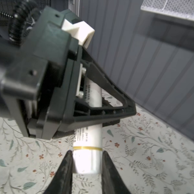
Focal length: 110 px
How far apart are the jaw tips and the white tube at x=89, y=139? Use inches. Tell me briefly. From the fingertips, the distance to the white tube at x=89, y=139 comes to 0.9 inches.
